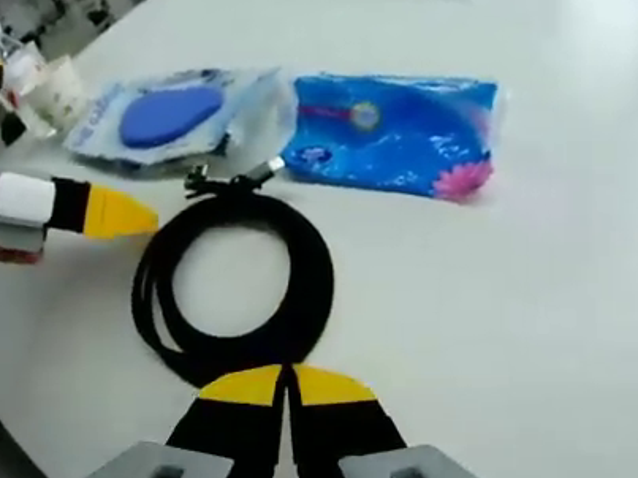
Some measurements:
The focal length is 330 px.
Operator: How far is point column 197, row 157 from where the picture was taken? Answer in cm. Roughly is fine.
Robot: Depth: 22 centimetres.
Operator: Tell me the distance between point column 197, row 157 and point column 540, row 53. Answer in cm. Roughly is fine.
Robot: Roughly 33 centimetres.
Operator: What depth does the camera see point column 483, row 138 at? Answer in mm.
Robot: I'd say 173 millimetres.
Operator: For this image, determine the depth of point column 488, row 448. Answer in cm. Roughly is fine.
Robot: About 11 centimetres from the camera.
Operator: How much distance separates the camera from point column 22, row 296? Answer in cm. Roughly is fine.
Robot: I'd estimate 18 centimetres.
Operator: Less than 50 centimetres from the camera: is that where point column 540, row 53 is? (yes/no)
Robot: yes
